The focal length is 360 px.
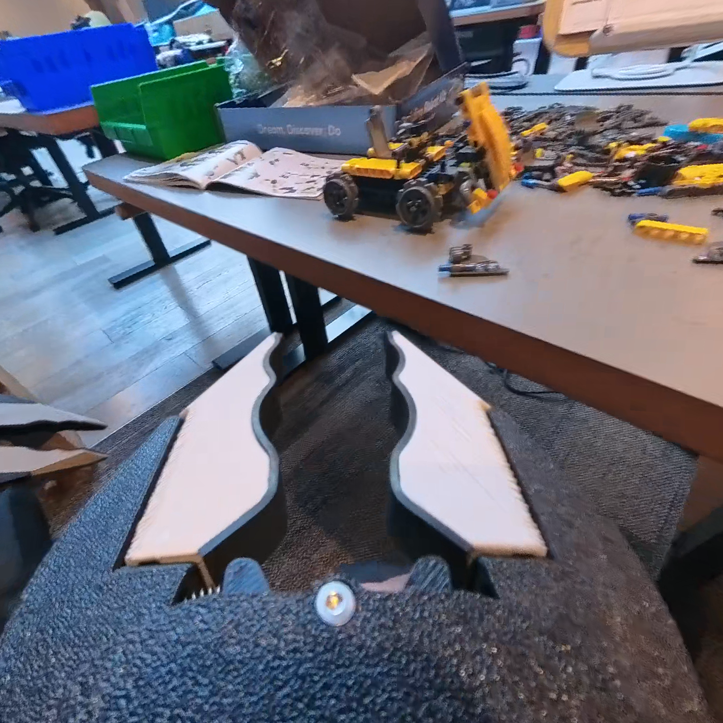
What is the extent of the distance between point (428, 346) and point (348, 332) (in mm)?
290

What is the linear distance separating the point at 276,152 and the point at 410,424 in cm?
53.2

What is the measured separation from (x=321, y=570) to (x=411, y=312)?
0.691 metres

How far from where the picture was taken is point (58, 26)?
4.687m

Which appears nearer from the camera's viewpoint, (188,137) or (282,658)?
(282,658)

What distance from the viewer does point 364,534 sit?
79.3 cm

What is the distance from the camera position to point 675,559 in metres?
0.685

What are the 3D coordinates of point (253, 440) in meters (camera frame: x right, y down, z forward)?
(-0.026, 0.019, 0.083)

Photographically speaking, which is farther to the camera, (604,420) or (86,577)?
(604,420)

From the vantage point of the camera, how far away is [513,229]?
0.997ft

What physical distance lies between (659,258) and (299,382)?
3.246 ft

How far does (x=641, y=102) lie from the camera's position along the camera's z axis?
1.753ft

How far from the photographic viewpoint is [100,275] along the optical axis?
1.892m

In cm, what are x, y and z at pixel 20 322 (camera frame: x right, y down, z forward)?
(-162.3, -18.4, 161.1)

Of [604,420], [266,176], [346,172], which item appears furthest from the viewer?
[604,420]

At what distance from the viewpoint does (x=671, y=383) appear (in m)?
0.177

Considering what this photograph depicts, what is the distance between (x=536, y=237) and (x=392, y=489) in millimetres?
276

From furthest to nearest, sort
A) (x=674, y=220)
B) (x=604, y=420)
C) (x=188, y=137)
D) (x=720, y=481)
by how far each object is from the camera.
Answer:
(x=604, y=420) > (x=720, y=481) > (x=188, y=137) > (x=674, y=220)

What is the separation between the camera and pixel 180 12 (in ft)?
9.429

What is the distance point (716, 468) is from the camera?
81.7cm

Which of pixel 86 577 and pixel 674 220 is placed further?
pixel 674 220

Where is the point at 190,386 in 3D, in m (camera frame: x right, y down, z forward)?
(-0.580, 0.085, 1.175)

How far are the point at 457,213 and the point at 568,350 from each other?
188mm
